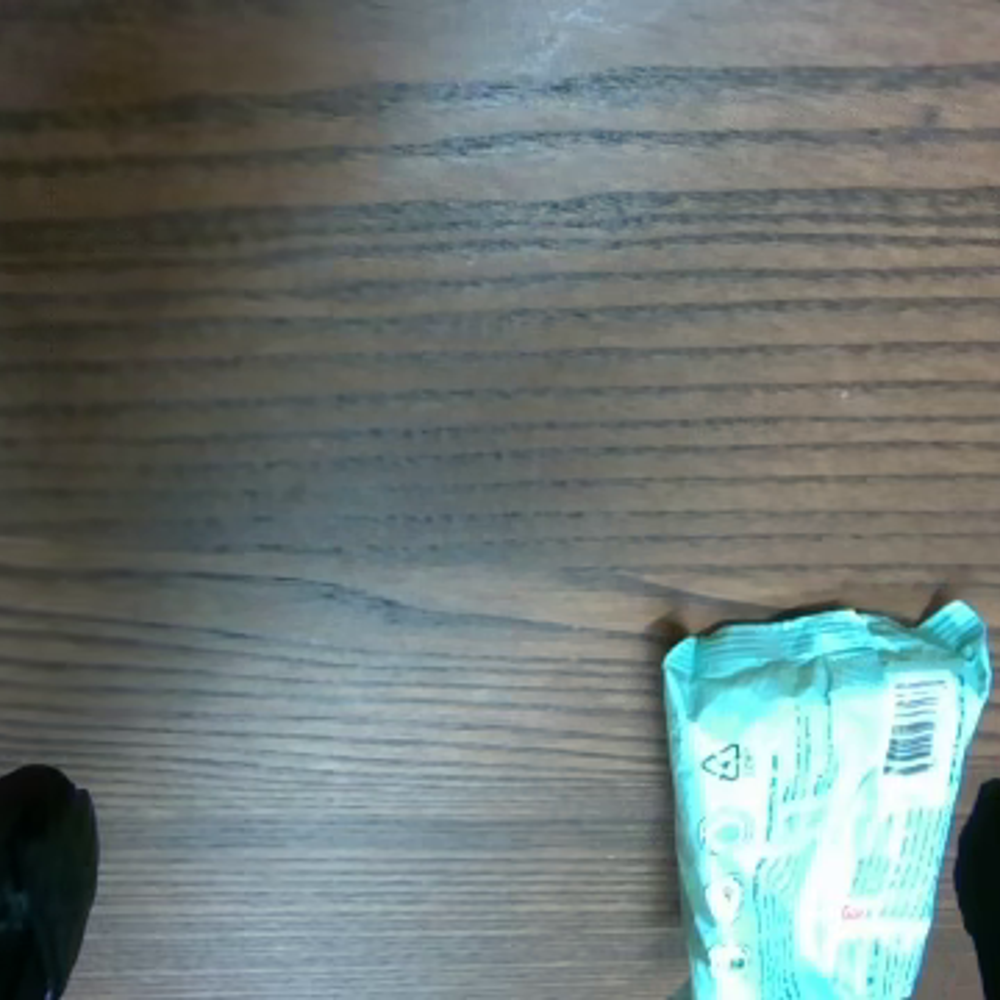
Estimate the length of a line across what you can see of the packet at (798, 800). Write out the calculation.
True size ≈ 6.9 cm
Edges: (673, 808), (956, 792)
Apparent size = √((956 - 673)² + (808 - 792)²) = 283 px
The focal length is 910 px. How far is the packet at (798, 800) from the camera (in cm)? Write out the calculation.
Distance = focal length × true size / apparent size = 910 × 6.9 / 283 = 22.2 cm
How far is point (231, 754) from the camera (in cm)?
20.6
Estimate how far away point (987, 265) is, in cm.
18.2
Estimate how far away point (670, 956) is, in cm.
26.2
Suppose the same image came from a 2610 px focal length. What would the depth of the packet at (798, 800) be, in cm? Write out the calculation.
Distance = focal length × true size / apparent size = 2610 × 6.9 / 283 = 63.6 cm
